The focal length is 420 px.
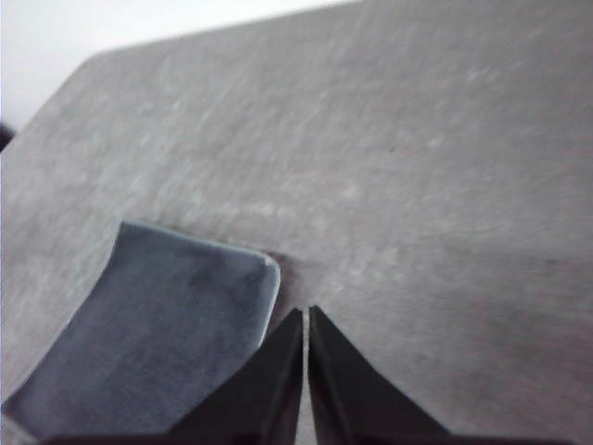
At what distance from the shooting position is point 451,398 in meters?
0.26

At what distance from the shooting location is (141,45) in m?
0.84

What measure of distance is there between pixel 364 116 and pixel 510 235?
202 millimetres

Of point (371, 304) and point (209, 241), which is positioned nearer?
point (371, 304)

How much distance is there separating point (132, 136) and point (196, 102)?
0.377ft

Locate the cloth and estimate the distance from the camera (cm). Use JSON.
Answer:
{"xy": [167, 315], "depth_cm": 39.7}

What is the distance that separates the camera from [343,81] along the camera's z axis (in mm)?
494

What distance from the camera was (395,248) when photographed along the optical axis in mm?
337

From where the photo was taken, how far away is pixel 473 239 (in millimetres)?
315

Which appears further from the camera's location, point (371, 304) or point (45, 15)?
point (45, 15)

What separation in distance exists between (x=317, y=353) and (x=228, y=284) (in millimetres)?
301

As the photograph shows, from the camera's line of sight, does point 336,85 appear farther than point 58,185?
No

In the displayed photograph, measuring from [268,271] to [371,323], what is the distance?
110 millimetres

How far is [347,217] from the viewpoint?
375mm

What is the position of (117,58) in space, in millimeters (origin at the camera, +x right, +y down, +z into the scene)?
(-382, -331, 859)

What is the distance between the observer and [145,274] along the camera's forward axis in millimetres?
440

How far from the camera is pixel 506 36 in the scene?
1.390 ft

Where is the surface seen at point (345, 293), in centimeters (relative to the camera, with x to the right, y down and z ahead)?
(3.2, 5.7, 33.3)
